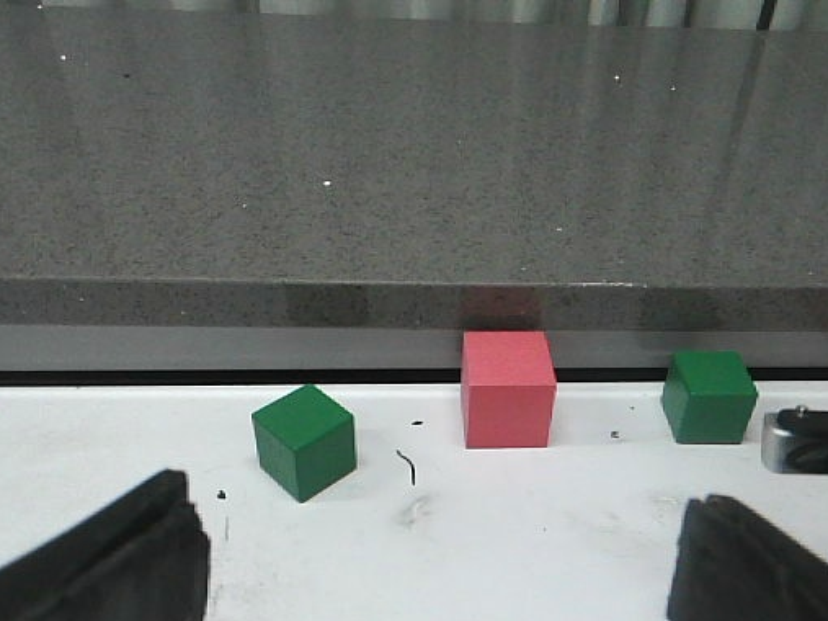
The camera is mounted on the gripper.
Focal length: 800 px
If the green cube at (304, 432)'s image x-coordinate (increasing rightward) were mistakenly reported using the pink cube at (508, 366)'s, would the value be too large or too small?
too large
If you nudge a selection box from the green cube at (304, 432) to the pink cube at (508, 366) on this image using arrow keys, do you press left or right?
right
